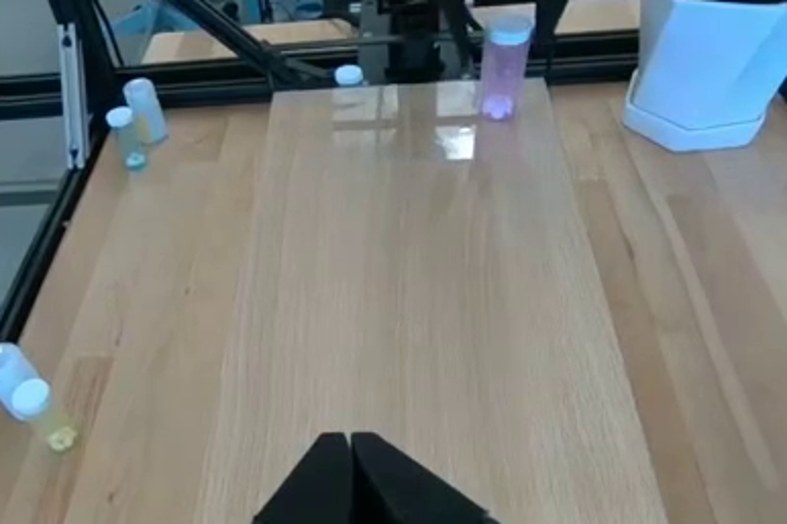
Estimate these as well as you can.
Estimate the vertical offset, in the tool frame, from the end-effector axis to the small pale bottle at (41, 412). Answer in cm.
down: 14.7
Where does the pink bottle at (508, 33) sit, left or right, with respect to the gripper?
right
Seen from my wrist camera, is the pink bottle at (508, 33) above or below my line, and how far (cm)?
up: 9.5
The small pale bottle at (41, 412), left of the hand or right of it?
left
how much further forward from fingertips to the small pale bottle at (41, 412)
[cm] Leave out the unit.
32.0
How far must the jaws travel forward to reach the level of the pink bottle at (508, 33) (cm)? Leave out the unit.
34.6
